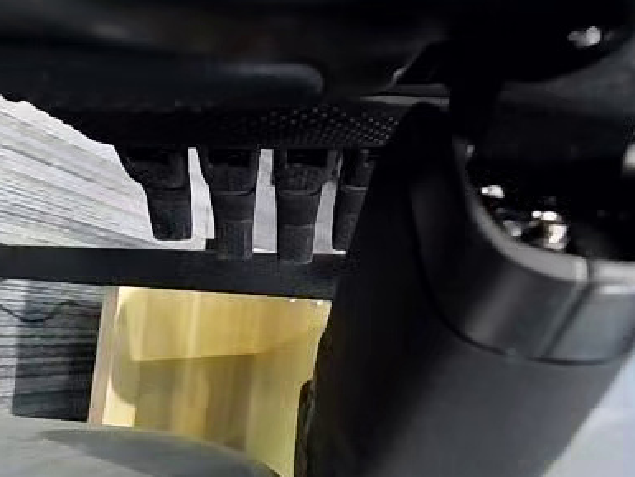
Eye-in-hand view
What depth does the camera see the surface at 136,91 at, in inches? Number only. 2.4
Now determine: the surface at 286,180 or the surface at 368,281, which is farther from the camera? surface at 286,180
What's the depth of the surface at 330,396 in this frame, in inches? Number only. 3.0
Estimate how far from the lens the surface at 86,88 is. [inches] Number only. 2.3
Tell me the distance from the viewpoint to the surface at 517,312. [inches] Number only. 2.1
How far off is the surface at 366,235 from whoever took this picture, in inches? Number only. 2.6
